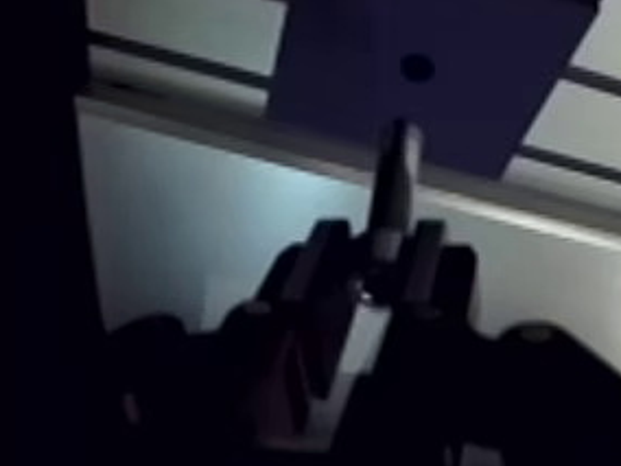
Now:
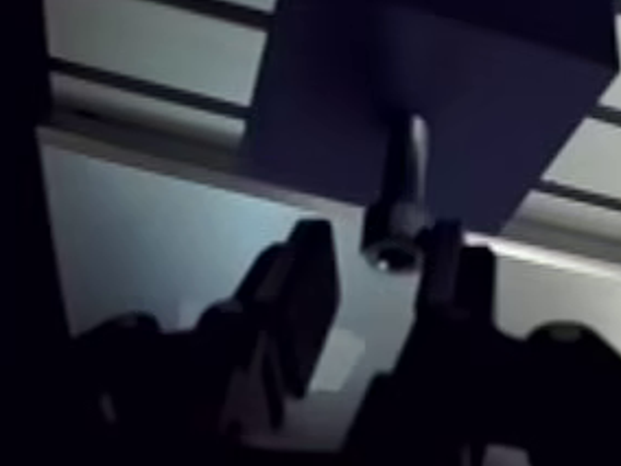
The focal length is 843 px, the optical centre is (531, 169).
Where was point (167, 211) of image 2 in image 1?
[194, 180]
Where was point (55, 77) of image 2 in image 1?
[94, 50]
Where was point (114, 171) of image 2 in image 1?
[146, 139]
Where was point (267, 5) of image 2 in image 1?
out of view
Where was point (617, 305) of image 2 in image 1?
out of view
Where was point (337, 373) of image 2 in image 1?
[357, 353]
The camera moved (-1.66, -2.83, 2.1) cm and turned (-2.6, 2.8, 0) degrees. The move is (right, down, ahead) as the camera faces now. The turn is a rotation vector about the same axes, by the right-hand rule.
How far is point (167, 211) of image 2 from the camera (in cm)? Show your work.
In image 1: (194, 180)
Lens distortion: too large to triangulate
Depth ~ 32.6 cm
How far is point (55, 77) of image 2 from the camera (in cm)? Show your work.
In image 1: (94, 50)
Lens distortion: too large to triangulate
Depth ~ 27.8 cm
